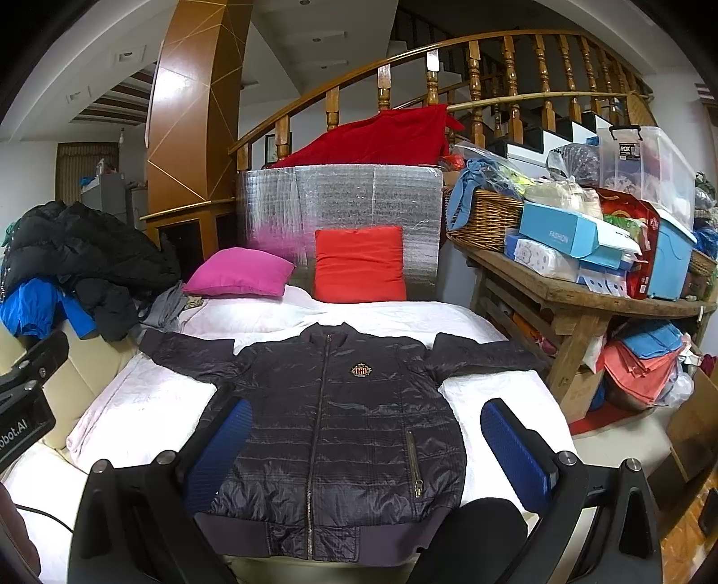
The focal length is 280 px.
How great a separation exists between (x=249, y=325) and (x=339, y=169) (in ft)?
2.595

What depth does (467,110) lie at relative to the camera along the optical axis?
1084 millimetres

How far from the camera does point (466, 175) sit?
0.825m

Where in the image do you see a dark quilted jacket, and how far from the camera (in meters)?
(341, 431), 0.480 meters

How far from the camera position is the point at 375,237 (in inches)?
48.28

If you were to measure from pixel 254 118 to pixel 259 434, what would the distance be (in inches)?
184.57

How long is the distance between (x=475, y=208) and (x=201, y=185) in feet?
3.684

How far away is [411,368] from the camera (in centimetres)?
62.2

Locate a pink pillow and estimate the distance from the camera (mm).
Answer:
[238,271], 898 mm

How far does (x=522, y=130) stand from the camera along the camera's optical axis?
1096mm

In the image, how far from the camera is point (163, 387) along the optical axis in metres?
0.579

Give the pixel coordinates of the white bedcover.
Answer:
(149, 405)

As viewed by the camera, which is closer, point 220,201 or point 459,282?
point 220,201

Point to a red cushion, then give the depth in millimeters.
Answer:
[359,263], 1190 millimeters

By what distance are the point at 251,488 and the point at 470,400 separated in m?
0.482

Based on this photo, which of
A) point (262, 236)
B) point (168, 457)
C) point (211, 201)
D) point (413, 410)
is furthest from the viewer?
point (262, 236)

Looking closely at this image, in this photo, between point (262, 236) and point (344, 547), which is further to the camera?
point (262, 236)

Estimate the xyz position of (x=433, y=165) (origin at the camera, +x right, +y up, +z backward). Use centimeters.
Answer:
(32.3, 69.5, -110.3)

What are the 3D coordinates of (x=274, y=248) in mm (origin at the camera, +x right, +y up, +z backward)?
(-442, 339, -1303)

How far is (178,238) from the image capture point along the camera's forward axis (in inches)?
40.37

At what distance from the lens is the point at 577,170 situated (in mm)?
792
